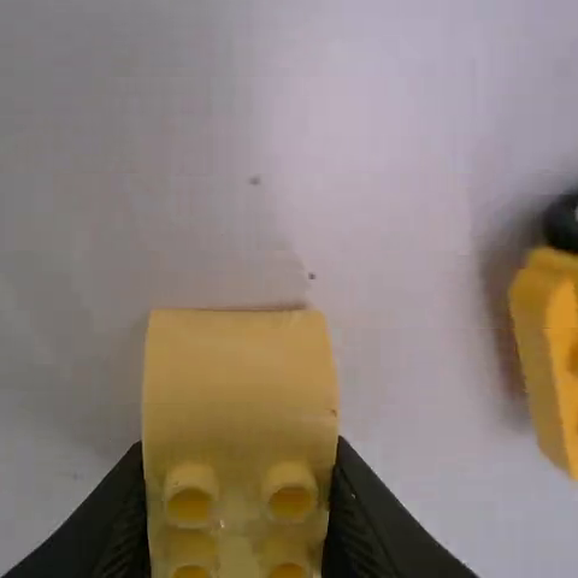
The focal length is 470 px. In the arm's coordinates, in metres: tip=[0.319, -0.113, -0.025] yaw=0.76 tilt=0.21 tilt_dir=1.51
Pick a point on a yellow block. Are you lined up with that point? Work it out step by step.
Yellow block: pixel (239, 385)
Going straight down, the gripper lands at: (239, 464)
Gap right in the picture ≈ -0.001 m
Gap up in the picture ≈ 0.026 m
Picture right, in the arm's axes = (cos(yaw), sin(yaw)) = (cos(0.76), sin(0.76)) = (0.725, 0.689)
Picture up, in the arm's axes = (-sin(yaw), cos(yaw)) = (-0.689, 0.725)
Move = gap right × picture right + gap up × picture up = -0.001 × (0.725, 0.689) + 0.026 × (-0.689, 0.725) = (-0.019, 0.018) m
Target = tip + move = (0.319, -0.113) + (-0.019, 0.018) = (0.300, -0.095) m
Length of the move = √((-0.019)² + 0.018²) = 0.026 m
Lined up (within 0.02 m)? 0.026 ≥ 0.02, so no
